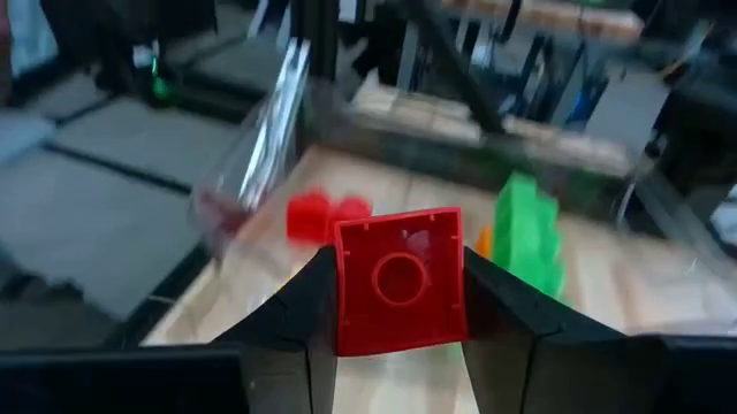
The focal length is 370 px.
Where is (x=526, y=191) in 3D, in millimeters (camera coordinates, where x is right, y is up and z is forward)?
(116, 9, 270)

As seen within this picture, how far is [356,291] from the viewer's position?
92 millimetres

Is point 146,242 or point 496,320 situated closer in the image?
point 496,320

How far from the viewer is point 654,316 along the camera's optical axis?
0.28 metres

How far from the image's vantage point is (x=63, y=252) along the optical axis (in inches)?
48.85

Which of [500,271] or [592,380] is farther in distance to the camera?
[500,271]

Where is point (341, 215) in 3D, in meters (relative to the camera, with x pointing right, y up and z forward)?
(-0.018, -0.009, 0.270)

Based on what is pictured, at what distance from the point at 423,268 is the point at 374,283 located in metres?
0.01

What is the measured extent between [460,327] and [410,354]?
158 millimetres

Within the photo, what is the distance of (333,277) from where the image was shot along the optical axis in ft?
0.28

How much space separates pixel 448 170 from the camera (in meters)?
0.37

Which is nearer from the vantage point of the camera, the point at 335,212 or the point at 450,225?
the point at 450,225

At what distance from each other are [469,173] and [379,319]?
0.30 metres

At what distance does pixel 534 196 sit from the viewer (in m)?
0.27

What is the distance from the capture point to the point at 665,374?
0.120 feet

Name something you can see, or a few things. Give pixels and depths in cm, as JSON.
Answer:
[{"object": "red brick", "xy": [399, 277], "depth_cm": 9.4}]

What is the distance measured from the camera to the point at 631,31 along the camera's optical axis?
106.9cm

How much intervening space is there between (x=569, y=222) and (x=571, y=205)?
0.02 meters
